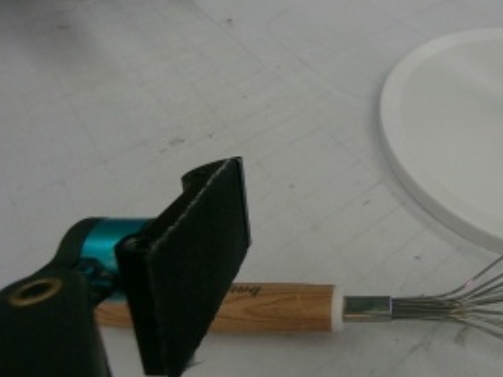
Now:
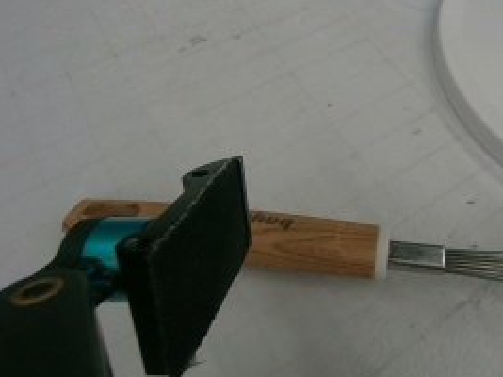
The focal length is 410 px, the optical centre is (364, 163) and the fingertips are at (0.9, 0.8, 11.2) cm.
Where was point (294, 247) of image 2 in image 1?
[262, 310]
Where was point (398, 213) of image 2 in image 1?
[355, 274]
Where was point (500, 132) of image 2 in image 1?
[437, 195]
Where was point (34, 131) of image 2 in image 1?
[32, 234]
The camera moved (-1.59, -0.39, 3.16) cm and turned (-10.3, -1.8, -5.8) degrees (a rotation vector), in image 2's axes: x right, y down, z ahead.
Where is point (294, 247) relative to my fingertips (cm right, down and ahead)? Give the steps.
Match in image 1: (262, 310)
Lens distortion: small
Corrected for the turn = (262, 310) rotated by (10.3, 1.8, 5.8) degrees = (270, 221)
Parallax in y = 221 - 247 = -26 px
Pixels from centre = 221 - 163 = 58 px
Depth = (focal length * move down - pixels from centre * move ahead) / parallax = (410 * (-0.39) - 58 * 3.16) / (-26) = (-159.9 - 183.28) / (-26) = -343.18 / (-26) = 13.2 cm
Right of the camera = (x - centre x) * depth / focal length = (294 - 364) * 13.2 / 410 = -2.3 cm
Down from the camera = (y - centre y) * depth / focal length = (247 - 163) * 13.2 / 410 = 2.7 cm
From the fingertips = (right, down, depth) - fingertips = (-2.3, 2.7, 13.2) - (0.9, 0.8, 11.2) = (-3.2, 1.9, 2.0) cm
Between the fingers? no
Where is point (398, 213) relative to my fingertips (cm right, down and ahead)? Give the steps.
Match in image 1: (355, 274)
Lens distortion: small
Corrected for the turn = (355, 274) rotated by (10.3, 1.8, 5.8) degrees = (361, 197)
Parallax in x = 361 - 398 = -37 px
Pixels from centre = 361 - 364 = -3 px
Depth = (focal length * move right - pixels from centre * move ahead) / parallax = (410 * (-1.59) - (-3) * 3.16) / (-37) = (-651.9 - (-9.48)) / (-37) = -642.42 / (-37) = 17.4 cm
Right of the camera = (x - centre x) * depth / focal length = (398 - 364) * 17.4 / 410 = 1.4 cm
Down from the camera = (y - centre y) * depth / focal length = (213 - 163) * 17.4 / 410 = 2.1 cm
From the fingertips = (right, down, depth) - fingertips = (1.4, 2.1, 17.4) - (0.9, 0.8, 11.2) = (0.5, 1.3, 6.2) cm
Between the fingers? no
